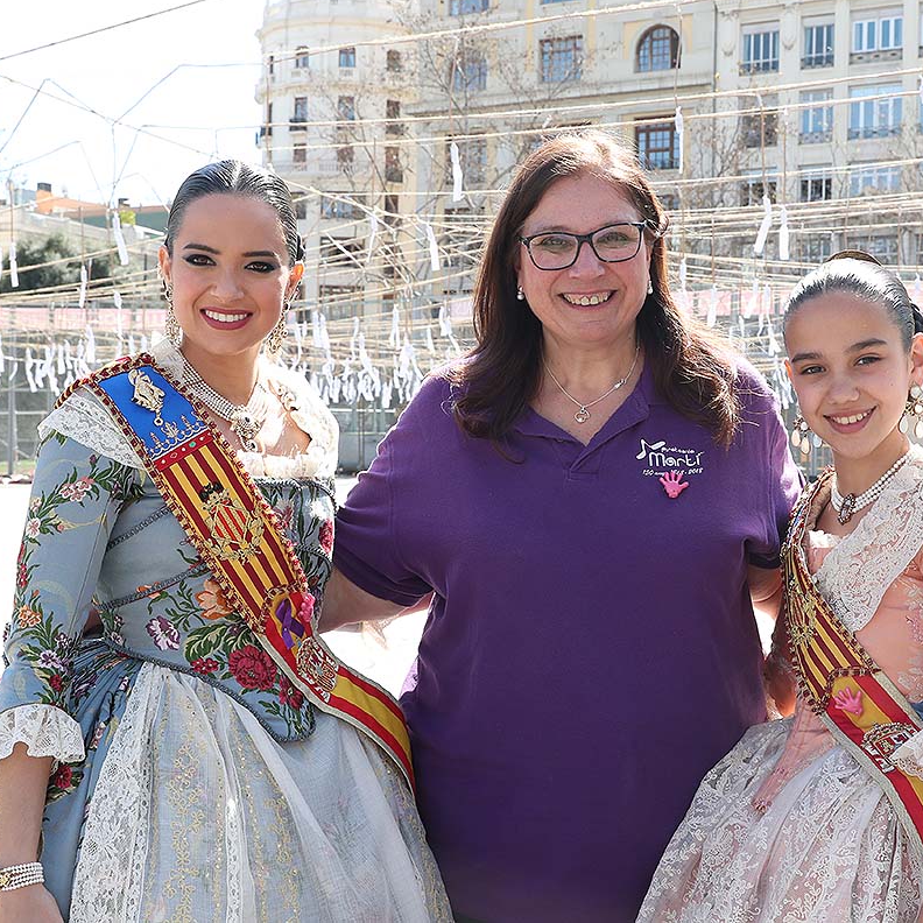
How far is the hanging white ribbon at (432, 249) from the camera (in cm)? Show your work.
Edges: (429, 224), (436, 271)
Real span ≈ 33.8 cm
Span in the image = √((436 − 429)² + (271 − 224)²) = 48 px
Focal length ≈ 1260 px
Distance from the camera = focal length × real span ÷ span in the image = 1260 × 33.8 ÷ 48 = 887.2 cm
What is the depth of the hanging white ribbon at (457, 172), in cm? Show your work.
Edges: (455, 141), (457, 201)
Real span ≈ 35.7 cm
Span in the image = √((457 − 455)² + (201 − 141)²) = 60 px
Distance from the camera = focal length × real span ÷ span in the image = 1260 × 35.7 ÷ 60 = 749.7 cm
